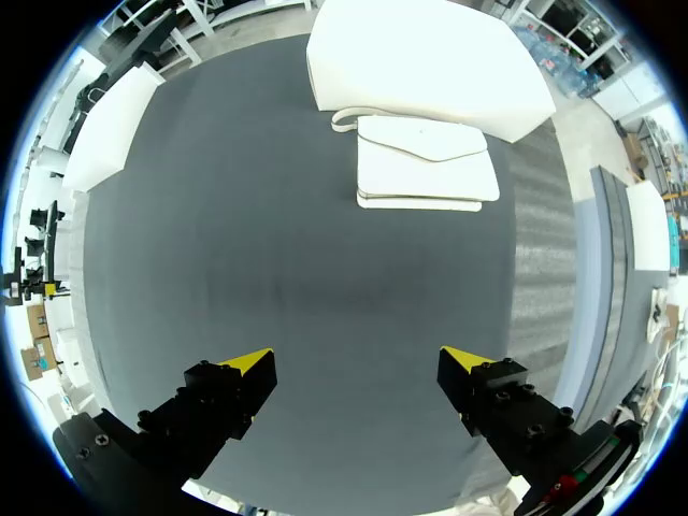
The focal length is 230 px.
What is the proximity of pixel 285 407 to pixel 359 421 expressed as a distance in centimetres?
12.7

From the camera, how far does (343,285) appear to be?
321 millimetres

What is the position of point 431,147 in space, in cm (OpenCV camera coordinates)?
(10.0, -15.7, 26.0)

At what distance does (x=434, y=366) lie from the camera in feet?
1.046

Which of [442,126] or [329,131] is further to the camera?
[329,131]

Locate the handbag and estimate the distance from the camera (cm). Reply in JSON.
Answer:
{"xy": [426, 161], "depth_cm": 26.2}

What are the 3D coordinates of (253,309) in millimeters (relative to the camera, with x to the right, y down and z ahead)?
(-158, 65, 321)

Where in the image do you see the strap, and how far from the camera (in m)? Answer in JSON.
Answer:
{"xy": [343, 122], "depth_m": 0.322}

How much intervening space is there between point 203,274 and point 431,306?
37.1 cm

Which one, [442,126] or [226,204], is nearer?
[442,126]

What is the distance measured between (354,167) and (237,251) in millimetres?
223

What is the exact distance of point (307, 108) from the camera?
12.68 inches

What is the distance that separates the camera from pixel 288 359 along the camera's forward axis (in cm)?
32.0

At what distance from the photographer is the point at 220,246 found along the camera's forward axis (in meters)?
0.321

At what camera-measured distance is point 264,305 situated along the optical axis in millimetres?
321

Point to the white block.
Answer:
[419, 66]

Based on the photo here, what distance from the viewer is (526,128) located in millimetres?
266

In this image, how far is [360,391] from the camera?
31.9 cm

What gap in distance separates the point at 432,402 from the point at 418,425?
0.053 m

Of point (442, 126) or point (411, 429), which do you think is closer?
point (442, 126)
